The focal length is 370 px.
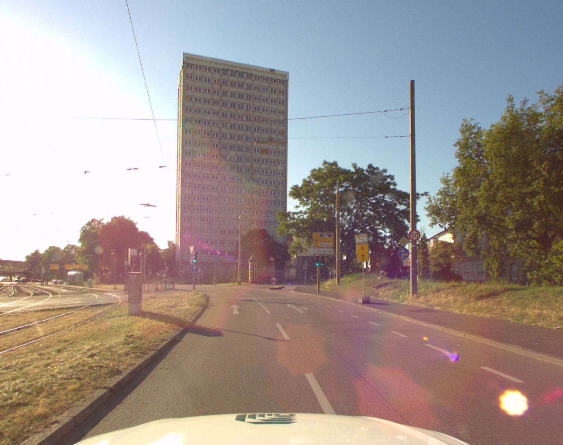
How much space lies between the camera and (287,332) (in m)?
9.66

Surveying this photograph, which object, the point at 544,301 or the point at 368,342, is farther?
the point at 544,301

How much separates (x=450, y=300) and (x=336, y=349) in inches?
394

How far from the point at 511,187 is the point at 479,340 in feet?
48.0

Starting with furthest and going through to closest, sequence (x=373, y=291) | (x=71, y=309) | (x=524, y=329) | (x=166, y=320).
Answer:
(x=373, y=291) → (x=71, y=309) → (x=166, y=320) → (x=524, y=329)

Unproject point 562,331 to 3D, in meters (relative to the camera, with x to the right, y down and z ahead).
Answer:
(6.77, 2.62, 9.03)

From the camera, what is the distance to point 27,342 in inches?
302

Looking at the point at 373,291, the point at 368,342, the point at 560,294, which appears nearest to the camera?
the point at 368,342

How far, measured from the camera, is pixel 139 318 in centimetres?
1182

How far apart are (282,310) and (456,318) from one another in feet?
22.6

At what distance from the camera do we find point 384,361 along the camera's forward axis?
251 inches

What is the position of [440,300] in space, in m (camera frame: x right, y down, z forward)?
(6.87, 3.41, 16.09)

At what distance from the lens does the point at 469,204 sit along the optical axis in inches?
964

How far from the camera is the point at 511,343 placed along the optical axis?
7504 mm

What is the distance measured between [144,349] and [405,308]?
11.4 m

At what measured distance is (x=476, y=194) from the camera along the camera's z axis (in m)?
26.4

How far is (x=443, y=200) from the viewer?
89.7ft

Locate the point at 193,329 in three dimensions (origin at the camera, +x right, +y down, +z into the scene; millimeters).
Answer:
(-2559, 3044, 10175)

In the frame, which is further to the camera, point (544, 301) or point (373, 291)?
point (373, 291)

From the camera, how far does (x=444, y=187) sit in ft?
87.1

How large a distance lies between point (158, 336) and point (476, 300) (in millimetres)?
12341

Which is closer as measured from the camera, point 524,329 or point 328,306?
point 524,329

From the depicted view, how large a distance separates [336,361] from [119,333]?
553cm
